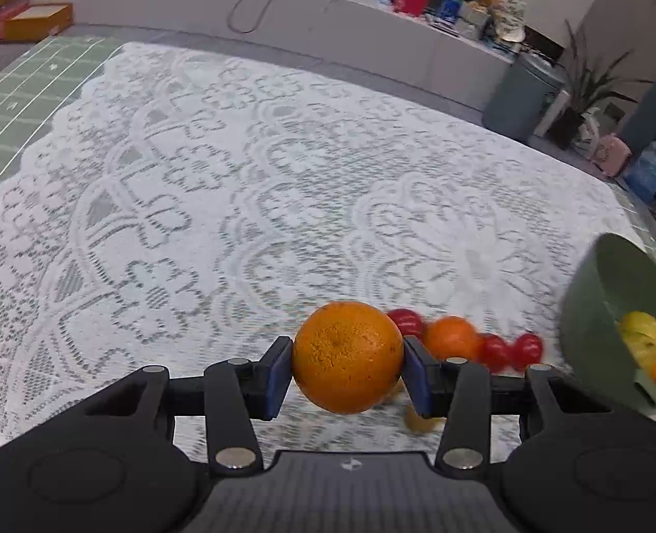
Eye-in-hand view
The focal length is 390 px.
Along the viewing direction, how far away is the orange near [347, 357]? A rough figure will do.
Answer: 0.13 meters
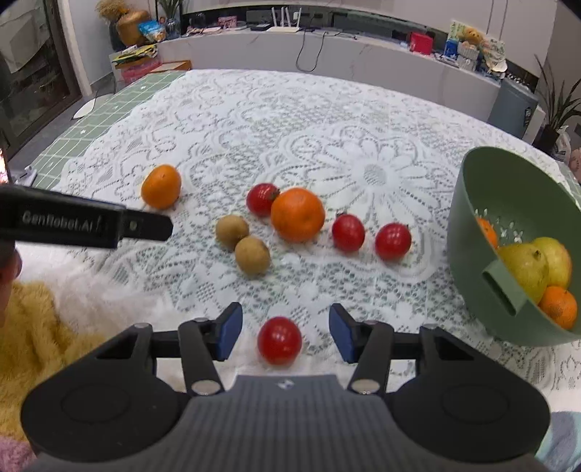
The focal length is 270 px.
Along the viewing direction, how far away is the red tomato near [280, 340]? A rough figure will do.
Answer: 0.16 meters
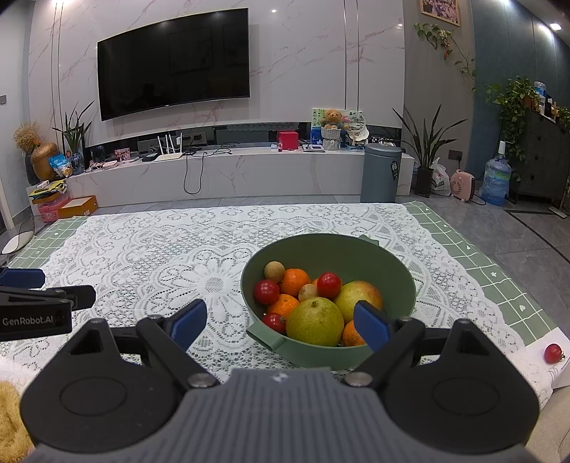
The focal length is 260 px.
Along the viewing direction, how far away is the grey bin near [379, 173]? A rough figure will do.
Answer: 1.59 meters
